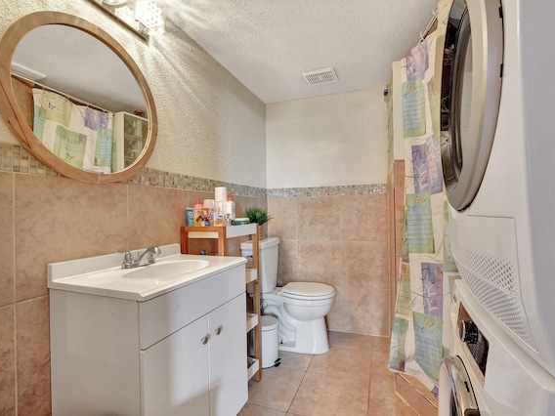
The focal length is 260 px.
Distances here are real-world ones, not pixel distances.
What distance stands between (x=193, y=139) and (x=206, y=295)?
1.03 meters

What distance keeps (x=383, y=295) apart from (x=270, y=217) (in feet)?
4.17

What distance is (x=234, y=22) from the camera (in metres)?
1.52

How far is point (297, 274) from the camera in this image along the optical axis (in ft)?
8.23

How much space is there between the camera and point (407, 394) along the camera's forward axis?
1482 mm

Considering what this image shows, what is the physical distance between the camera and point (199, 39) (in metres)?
1.66

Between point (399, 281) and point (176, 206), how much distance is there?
1.40 metres

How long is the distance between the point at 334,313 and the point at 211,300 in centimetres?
169

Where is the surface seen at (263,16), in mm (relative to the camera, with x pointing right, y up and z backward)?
(-80, 1105, -1478)

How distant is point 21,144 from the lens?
86 cm

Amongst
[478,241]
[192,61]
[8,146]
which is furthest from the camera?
[192,61]

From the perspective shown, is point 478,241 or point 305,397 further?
point 305,397

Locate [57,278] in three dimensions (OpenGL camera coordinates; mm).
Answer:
(-781, -252, -930)

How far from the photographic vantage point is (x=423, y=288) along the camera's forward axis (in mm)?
1342

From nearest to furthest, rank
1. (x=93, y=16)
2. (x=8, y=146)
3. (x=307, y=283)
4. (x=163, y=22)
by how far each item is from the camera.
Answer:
(x=8, y=146) → (x=93, y=16) → (x=163, y=22) → (x=307, y=283)

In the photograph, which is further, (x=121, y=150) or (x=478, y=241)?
(x=121, y=150)

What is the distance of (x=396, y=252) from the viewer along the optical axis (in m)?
1.75

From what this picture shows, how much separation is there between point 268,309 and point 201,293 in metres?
1.30

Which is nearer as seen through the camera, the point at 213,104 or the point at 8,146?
the point at 8,146

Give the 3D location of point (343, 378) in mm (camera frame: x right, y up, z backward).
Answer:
(444, -1144, -1709)

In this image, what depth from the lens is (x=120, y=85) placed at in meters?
1.20

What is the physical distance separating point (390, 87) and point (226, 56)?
1.31m

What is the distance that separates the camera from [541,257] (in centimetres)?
33
